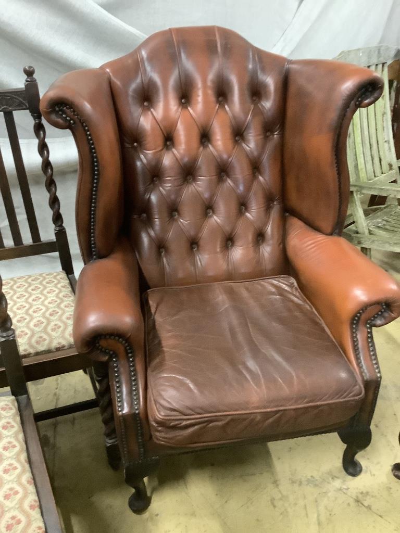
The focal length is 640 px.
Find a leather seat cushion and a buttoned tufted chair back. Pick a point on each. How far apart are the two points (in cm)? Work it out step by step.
Leather seat cushion: pixel (242, 364), depth: about 153.0 cm
Buttoned tufted chair back: pixel (209, 151), depth: about 181.4 cm
Difference in the image plane: about 56.1 cm
Depth difference = 181.4 - 153.0 = 28.4 cm
Distance = sqrt(difference in the image plane^2 + depth difference^2) = sqrt(56.1^2 + 28.4^2) = 62.9 cm
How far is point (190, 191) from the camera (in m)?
1.825
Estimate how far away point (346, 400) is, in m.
1.493
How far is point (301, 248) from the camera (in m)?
1.783
